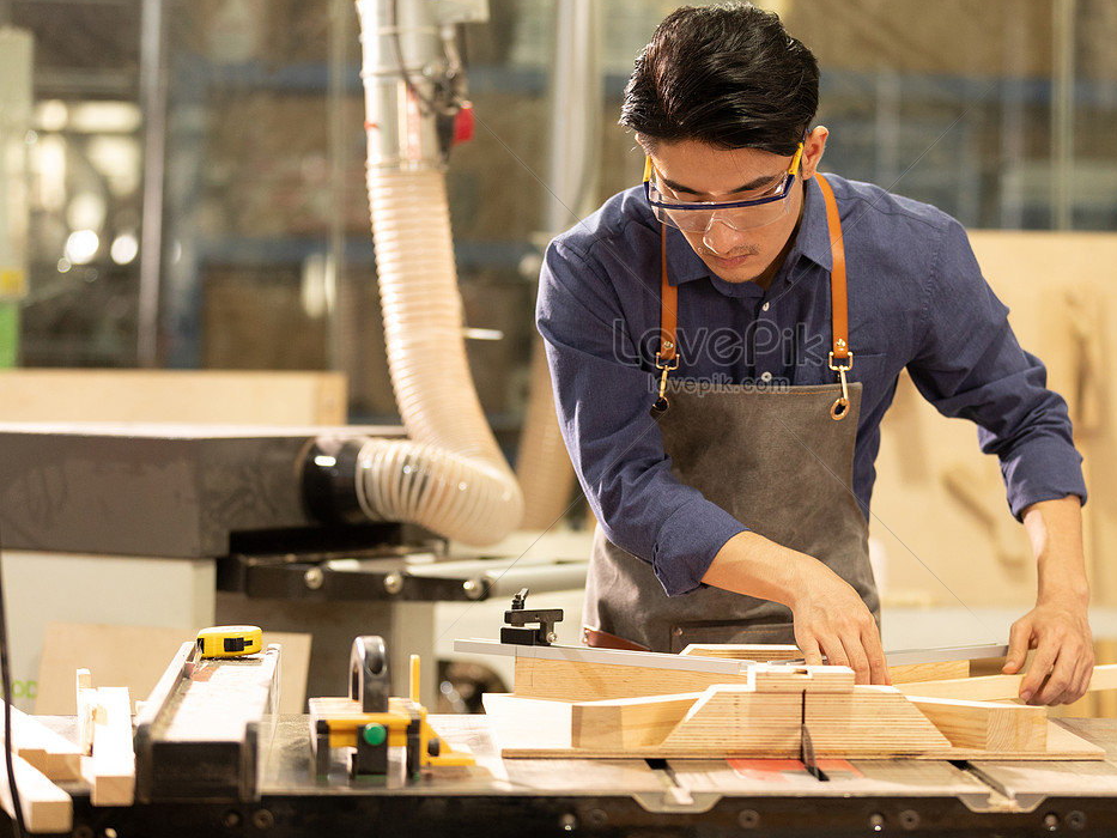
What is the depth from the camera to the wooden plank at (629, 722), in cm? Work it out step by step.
Opposite edges: (572, 705), (704, 693)
True span parallel to the image plane ≈ 10.4 cm
Apparent span = √((704 − 572)² + (705 − 693)²) = 133 px
Focal length ≈ 3580 px
Distance from the camera = focal length × true span ÷ apparent span = 3580 × 10.4 ÷ 133 = 279.9 cm
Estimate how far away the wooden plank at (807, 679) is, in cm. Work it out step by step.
Opposite edges: (747, 677), (854, 677)
True span parallel to the image plane ≈ 8.4 cm
Apparent span = 854 − 747 = 107 px
Distance from the camera = focal length × true span ÷ apparent span = 3580 × 8.4 ÷ 107 = 281.0 cm
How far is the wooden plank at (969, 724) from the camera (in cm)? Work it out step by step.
Opposite edges: (909, 700), (1046, 710)
True span parallel to the image plane ≈ 11.0 cm
Apparent span = √((1046 − 909)² + (710 − 700)²) = 137 px
Distance from the camera = focal length × true span ÷ apparent span = 3580 × 11.0 ÷ 137 = 287.4 cm
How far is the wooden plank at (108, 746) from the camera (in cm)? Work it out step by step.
Opposite edges: (109, 687), (109, 806)
True span parallel to the image plane ≈ 9.1 cm
Apparent span = 806 − 687 = 119 px
Distance from the camera = focal length × true span ÷ apparent span = 3580 × 9.1 ÷ 119 = 273.8 cm
